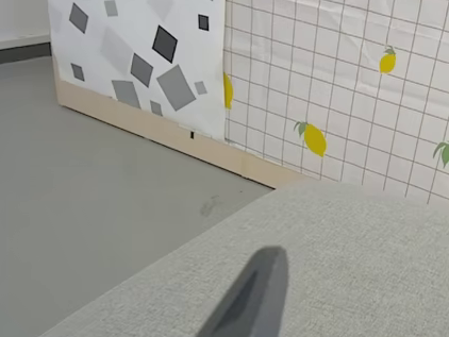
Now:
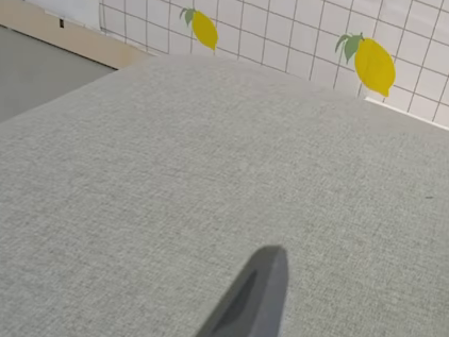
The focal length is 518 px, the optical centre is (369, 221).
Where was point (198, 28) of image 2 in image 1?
[309, 138]
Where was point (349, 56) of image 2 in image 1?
[446, 162]
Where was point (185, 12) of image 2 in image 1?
[299, 125]
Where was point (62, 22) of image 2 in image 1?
[192, 134]
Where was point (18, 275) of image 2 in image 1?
out of view
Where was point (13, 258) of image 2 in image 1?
out of view
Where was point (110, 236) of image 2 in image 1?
out of view
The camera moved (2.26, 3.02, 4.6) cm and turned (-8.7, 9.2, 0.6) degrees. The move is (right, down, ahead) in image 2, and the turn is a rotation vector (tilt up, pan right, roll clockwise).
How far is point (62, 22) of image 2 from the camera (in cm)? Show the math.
Match in image 1: (192, 134)
Lens distortion: too large to triangulate
Depth by eye ≈ 106.6 cm
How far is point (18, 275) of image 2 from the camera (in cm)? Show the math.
Match in image 1: out of view, so can't triangulate
Depth by eye ≈ 21.8 cm
